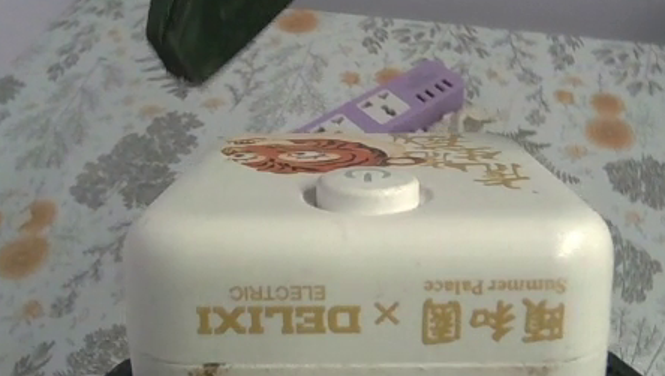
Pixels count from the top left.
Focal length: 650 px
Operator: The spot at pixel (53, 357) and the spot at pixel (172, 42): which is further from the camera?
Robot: spot at pixel (53, 357)
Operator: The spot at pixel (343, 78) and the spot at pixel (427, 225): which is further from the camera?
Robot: spot at pixel (343, 78)
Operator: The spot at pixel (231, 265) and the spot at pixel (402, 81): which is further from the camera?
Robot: spot at pixel (402, 81)
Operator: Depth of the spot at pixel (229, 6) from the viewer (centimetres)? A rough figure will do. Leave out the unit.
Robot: 13
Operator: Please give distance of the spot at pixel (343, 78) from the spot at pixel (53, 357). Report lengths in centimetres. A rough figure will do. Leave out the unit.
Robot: 35
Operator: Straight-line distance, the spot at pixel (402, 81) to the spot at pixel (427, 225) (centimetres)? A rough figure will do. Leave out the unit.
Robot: 51
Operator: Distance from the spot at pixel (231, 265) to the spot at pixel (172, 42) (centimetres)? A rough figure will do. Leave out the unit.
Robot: 6
